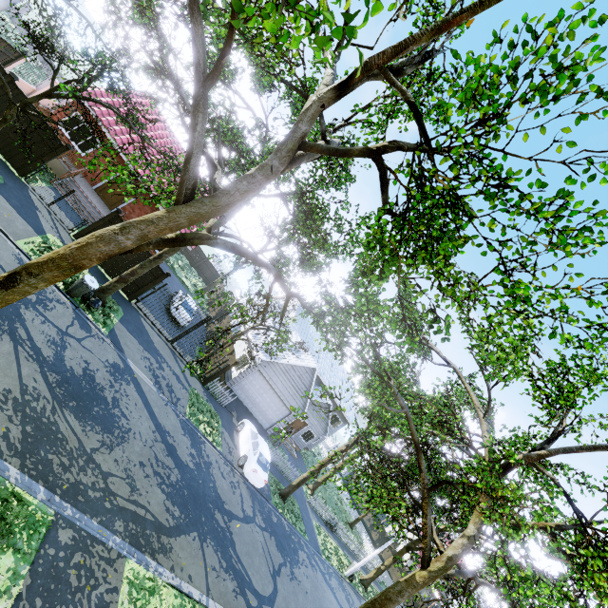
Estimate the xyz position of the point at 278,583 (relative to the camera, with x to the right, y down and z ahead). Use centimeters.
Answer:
(-114, 1268, 1378)

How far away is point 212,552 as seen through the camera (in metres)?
10.9

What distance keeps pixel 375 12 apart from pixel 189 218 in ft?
13.8

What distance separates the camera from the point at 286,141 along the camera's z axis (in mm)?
5633

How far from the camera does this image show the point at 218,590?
10133 millimetres

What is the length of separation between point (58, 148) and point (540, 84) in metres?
17.6

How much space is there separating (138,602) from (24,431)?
4.96 meters

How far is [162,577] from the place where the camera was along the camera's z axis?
27.8 feet

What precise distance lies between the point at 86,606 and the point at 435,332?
9055mm

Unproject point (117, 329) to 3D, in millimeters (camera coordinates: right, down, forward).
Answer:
(-8511, 1148, 13859)

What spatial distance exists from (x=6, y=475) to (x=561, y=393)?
49.9 feet

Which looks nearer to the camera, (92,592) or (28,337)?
(92,592)

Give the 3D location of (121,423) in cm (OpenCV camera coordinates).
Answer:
(-634, 413, 1053)

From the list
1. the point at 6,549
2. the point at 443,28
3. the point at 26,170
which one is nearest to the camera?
the point at 443,28

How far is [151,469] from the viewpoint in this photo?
10.6 m

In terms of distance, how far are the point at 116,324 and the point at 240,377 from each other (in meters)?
9.85

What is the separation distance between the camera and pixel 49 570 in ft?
19.9

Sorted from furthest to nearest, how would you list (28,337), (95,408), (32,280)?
(95,408) > (28,337) > (32,280)

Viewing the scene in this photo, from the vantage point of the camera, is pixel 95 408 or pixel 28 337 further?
pixel 95 408

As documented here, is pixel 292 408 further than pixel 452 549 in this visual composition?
No

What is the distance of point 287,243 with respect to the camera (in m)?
15.2

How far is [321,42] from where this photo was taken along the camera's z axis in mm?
2076

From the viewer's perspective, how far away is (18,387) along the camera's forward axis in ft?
25.7
